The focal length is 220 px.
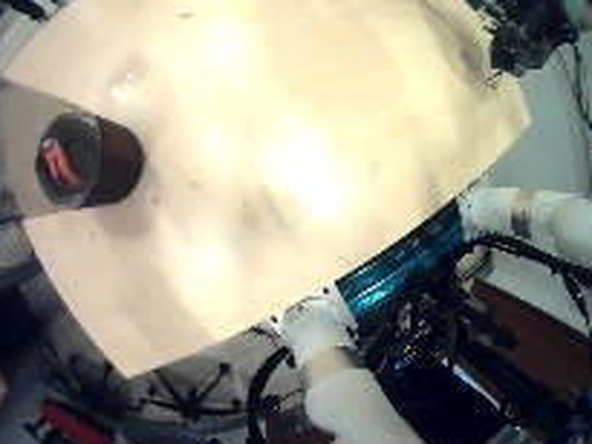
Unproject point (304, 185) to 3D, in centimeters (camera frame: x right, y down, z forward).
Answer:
(1.3, -5.1, 30.2)

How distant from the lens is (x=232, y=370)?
1213mm

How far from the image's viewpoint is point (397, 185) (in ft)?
1.09

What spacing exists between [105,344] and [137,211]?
280mm

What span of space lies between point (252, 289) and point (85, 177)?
26.1cm

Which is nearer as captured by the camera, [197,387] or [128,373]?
[128,373]

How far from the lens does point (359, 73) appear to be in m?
0.29

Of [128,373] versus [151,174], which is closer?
[151,174]

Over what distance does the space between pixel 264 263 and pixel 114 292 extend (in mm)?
256

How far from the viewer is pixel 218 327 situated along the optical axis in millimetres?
310

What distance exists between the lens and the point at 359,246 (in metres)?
0.33

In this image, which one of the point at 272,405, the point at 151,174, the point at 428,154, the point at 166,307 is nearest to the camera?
the point at 151,174

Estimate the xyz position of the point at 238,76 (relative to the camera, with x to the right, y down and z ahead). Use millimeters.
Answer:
(-76, -205, 259)

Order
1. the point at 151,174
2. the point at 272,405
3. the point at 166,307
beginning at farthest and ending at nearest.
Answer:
the point at 272,405 → the point at 166,307 → the point at 151,174

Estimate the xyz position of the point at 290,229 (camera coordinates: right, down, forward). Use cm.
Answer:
(-0.8, 1.0, 30.7)

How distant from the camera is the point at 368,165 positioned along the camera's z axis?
12.44 inches

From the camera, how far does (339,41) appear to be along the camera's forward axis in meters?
0.28

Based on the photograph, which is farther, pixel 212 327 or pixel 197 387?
pixel 197 387

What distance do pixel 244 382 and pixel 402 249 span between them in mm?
1455

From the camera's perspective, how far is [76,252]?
242 millimetres

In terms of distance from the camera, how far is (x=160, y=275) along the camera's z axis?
0.916ft

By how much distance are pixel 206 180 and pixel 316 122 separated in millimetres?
174

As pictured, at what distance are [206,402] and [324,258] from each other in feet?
5.63
